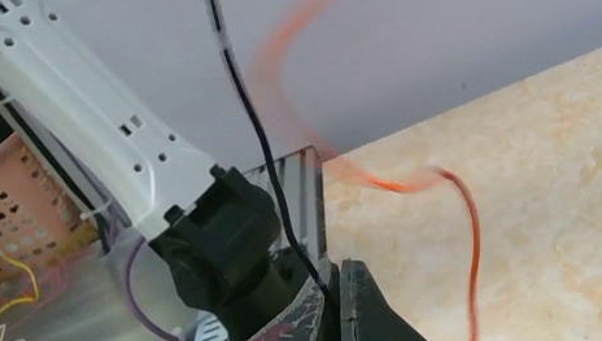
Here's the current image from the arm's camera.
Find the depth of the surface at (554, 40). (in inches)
26.4in.
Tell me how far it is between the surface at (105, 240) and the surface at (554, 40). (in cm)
63.3cm.
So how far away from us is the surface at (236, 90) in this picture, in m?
0.716m.
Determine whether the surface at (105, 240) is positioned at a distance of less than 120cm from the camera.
Yes.
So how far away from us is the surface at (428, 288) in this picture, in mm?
450mm.
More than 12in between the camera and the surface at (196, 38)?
Yes.
